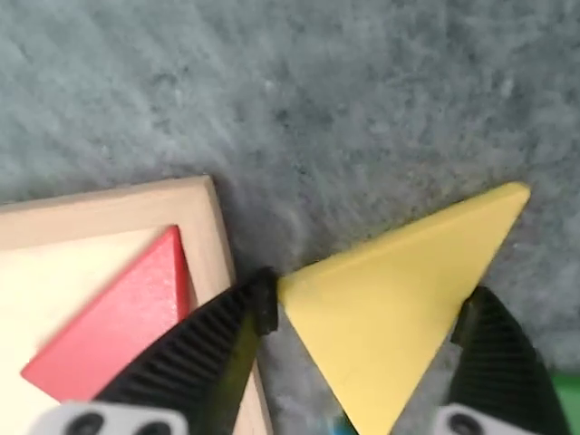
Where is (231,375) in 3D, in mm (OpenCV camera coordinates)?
(-15, 35, 92)

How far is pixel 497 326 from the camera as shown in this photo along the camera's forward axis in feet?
0.322

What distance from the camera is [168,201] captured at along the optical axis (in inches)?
4.16

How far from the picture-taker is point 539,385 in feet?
0.267

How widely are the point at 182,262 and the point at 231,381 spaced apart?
38 millimetres

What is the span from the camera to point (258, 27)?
0.095m

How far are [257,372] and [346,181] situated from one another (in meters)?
0.067

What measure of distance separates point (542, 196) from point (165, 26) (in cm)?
10.3

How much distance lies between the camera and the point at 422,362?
12.0cm

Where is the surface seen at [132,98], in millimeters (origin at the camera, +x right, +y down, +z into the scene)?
(-41, -30, 102)

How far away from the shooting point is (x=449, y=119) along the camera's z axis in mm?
100

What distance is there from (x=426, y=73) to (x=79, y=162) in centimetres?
9.1

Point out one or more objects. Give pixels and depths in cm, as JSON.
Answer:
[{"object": "yellow triangle", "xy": [399, 273], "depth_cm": 10.9}]

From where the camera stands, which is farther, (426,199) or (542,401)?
(426,199)

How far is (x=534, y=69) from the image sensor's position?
96 millimetres

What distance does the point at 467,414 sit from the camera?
0.241ft

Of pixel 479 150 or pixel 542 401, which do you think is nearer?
pixel 542 401
